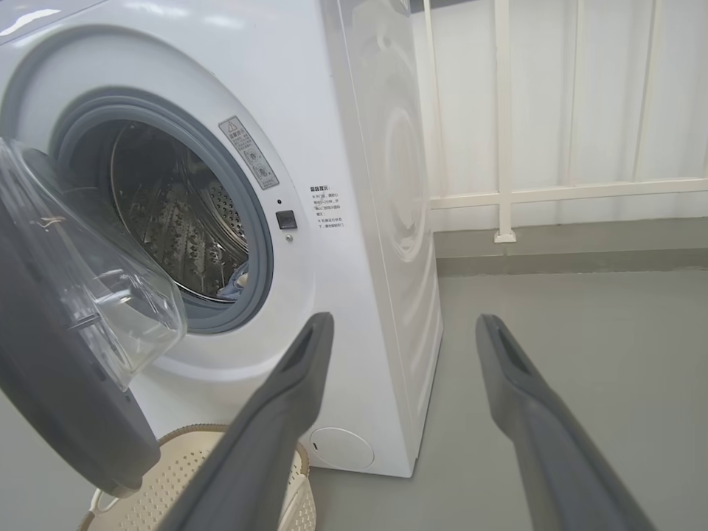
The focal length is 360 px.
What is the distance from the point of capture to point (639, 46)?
0.837m

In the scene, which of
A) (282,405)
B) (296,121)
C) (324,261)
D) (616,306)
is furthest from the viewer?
(616,306)

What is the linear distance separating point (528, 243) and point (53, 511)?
1288 millimetres

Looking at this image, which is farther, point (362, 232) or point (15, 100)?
point (15, 100)

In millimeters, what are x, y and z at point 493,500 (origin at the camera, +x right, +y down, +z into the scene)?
(203, 345, 502)

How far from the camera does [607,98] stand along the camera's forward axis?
2.990 ft

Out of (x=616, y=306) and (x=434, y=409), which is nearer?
(x=434, y=409)

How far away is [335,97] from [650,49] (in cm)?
100.4

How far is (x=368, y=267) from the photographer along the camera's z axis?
40.2 cm

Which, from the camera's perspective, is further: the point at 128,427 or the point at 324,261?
the point at 324,261

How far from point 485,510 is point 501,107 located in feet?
3.138

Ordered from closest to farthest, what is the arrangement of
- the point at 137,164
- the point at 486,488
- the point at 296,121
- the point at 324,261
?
the point at 296,121 < the point at 324,261 < the point at 486,488 < the point at 137,164

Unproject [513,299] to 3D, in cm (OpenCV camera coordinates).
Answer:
(43.3, 9.3, 94.3)

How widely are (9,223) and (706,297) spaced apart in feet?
3.882

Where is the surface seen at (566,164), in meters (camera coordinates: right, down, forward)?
(0.638, -0.305, 1.020)

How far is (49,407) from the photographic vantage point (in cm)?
23.5

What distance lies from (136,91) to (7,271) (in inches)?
10.64

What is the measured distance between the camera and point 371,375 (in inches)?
18.50

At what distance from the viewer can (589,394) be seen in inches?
24.26

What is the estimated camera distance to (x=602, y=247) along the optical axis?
0.969m

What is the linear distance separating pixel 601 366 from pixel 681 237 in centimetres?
57.3

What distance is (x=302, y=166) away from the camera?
372mm

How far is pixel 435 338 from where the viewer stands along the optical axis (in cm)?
75.0
